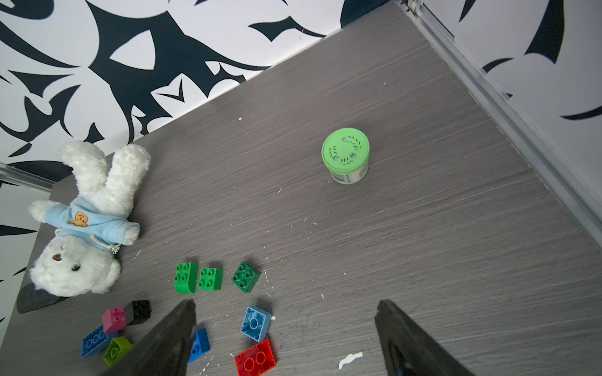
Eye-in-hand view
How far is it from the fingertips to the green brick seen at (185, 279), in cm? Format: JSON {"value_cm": 33.8}
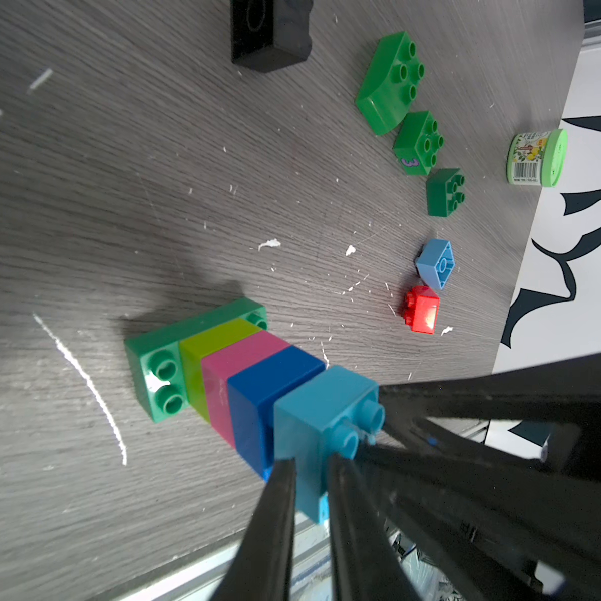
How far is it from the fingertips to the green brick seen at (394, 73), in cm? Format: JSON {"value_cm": 21.5}
